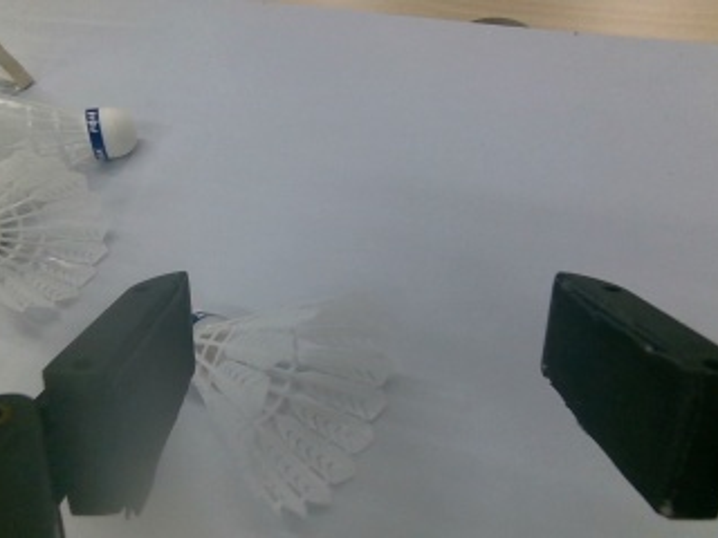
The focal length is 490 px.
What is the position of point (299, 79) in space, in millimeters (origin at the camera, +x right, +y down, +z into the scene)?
(-35, -109, 278)

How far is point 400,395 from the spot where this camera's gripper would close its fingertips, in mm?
69

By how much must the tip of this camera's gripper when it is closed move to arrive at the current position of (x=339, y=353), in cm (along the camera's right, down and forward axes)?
(-0.8, 2.5, 6.8)

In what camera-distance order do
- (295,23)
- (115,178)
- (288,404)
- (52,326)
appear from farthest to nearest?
(295,23) → (115,178) → (52,326) → (288,404)

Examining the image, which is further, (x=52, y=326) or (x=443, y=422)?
(x=52, y=326)

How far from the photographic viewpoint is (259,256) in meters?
0.209

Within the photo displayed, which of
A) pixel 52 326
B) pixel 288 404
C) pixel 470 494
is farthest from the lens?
pixel 52 326

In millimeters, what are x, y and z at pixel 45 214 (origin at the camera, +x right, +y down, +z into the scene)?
(-149, -26, 221)

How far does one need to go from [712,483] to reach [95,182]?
267 millimetres

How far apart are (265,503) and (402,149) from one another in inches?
6.51

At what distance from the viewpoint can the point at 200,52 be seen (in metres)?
0.304

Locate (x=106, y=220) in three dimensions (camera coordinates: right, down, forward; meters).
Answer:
(-0.123, -0.024, 0.229)

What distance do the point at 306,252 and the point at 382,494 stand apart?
3.94 inches

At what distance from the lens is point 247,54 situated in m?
0.298

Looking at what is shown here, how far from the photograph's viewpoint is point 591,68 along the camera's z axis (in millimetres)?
257

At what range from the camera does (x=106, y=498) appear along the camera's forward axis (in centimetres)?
6.2

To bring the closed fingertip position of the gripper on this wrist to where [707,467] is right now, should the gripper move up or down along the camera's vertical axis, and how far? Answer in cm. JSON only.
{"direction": "down", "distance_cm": 2.0}

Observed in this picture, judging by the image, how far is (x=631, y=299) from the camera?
0.088m

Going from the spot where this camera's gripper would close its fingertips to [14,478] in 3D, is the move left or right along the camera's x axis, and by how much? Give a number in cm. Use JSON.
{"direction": "left", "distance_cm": 3.8}

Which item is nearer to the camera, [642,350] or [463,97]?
[642,350]

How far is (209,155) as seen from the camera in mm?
249

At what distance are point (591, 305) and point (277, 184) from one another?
17.2 cm

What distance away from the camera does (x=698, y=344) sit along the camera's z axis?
73mm

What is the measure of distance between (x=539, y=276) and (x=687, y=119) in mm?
112

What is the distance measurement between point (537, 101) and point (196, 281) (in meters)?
0.185

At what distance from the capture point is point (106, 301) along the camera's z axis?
20.3 centimetres

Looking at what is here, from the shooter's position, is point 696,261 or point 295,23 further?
point 295,23
